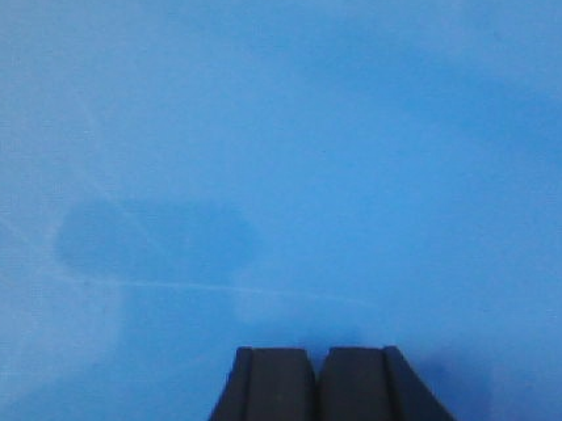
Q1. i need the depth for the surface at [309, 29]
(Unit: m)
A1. roughly 0.14 meters

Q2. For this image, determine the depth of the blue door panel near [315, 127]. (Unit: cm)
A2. roughly 13 centimeters

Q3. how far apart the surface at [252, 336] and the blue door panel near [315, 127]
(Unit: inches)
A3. roughly 2 inches

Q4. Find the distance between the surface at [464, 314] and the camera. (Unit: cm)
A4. roughly 13 centimeters

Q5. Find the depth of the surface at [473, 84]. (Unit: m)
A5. roughly 0.13 meters

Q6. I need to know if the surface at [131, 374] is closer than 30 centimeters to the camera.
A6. yep

